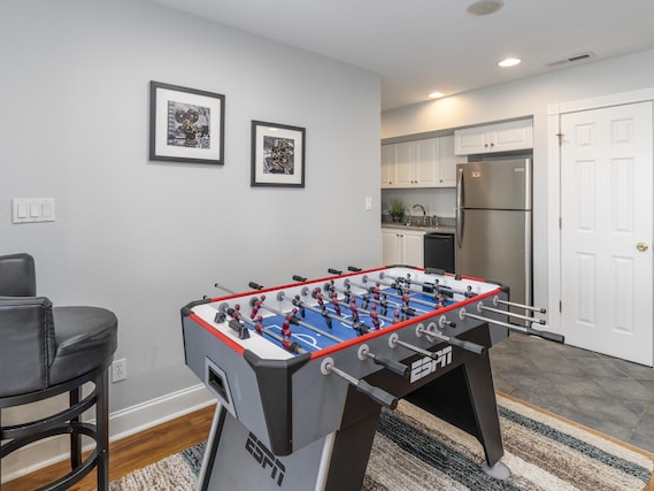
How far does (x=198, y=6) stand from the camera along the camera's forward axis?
2.22 metres

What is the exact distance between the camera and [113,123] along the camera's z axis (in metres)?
2.06

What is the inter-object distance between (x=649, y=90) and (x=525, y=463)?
2881mm

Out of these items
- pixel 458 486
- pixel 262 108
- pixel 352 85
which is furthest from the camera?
pixel 352 85

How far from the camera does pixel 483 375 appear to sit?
1.81m

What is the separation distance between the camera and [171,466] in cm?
188

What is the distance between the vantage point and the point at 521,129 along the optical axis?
146 inches

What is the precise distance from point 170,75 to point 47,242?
44.8 inches

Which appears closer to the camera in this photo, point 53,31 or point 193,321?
point 193,321

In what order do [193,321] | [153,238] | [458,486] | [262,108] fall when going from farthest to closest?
[262,108] > [153,238] > [458,486] > [193,321]

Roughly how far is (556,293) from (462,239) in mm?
1016

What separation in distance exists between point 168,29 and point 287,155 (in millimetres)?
1048

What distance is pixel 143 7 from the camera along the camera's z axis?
2.13 meters

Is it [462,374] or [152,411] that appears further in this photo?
[152,411]

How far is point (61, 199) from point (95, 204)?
151mm

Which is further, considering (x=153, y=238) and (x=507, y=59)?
(x=507, y=59)

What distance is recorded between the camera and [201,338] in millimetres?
1372

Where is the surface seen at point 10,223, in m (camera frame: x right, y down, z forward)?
(-1.48, -0.10, 1.80)

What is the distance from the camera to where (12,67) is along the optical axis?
1784 mm

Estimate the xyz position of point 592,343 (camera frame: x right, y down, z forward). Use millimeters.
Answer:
(2300, 846, 3323)

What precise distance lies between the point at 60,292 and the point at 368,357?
1.64m

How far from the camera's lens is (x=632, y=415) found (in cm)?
231

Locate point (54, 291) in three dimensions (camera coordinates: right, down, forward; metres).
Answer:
(-1.36, 0.23, 1.92)
